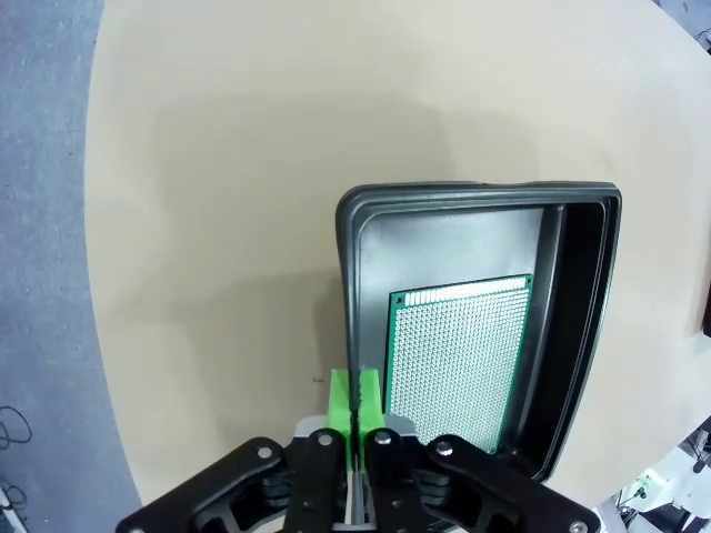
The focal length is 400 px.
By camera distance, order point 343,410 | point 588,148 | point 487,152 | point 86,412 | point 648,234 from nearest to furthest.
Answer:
point 343,410 < point 487,152 < point 588,148 < point 648,234 < point 86,412

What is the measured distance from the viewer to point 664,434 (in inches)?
16.54

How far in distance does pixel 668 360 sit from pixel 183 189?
0.51m

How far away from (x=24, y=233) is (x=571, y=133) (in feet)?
3.87

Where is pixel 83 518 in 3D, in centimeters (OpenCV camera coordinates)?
(-100.1, 90.9, 101.8)

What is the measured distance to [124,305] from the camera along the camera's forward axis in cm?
16.6

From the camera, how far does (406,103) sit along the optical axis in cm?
19.1

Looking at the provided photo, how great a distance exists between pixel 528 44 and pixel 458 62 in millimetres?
61

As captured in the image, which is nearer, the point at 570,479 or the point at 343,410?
the point at 343,410

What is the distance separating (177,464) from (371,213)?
181mm

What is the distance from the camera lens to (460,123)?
20.4 cm

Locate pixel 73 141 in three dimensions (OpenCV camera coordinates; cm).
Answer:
(-72.1, -33.2, 80.7)

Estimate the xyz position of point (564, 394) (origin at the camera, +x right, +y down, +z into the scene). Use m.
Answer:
(0.106, 0.063, 0.178)

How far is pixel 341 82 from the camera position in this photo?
0.18 meters

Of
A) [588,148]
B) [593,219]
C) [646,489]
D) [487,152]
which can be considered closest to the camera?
[593,219]

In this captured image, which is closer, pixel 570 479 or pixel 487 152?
pixel 487 152

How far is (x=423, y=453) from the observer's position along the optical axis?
102 millimetres

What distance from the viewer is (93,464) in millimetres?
1000

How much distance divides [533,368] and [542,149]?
135 millimetres

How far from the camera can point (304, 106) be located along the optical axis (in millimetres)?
175

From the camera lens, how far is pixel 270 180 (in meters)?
0.18

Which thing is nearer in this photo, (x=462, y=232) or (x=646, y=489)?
(x=462, y=232)

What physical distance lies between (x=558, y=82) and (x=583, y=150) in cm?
5.1
